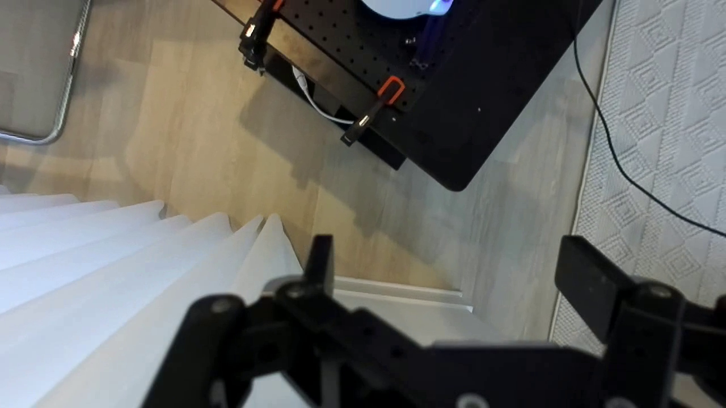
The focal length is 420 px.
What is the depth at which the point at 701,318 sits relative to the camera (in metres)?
0.113

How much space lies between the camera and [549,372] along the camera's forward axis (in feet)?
0.289

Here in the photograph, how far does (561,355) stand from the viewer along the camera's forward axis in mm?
93

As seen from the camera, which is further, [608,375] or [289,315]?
[289,315]

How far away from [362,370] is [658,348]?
2.42 inches

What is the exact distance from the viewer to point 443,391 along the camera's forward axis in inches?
2.84

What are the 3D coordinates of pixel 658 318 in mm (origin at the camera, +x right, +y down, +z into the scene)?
(68, 26, 97)

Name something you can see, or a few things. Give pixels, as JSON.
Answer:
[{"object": "black robot stand", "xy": [454, 124]}]

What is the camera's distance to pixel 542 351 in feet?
0.310

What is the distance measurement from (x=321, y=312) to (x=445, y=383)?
0.040 m

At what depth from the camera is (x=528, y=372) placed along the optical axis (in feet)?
0.289

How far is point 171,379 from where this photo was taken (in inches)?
3.27

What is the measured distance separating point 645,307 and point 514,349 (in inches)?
1.59

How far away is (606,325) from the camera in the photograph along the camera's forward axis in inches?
5.05

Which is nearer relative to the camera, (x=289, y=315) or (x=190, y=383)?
(x=190, y=383)

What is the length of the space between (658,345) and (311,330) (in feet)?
0.245

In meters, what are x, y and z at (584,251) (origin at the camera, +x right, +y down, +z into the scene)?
(0.075, 0.016, 0.143)
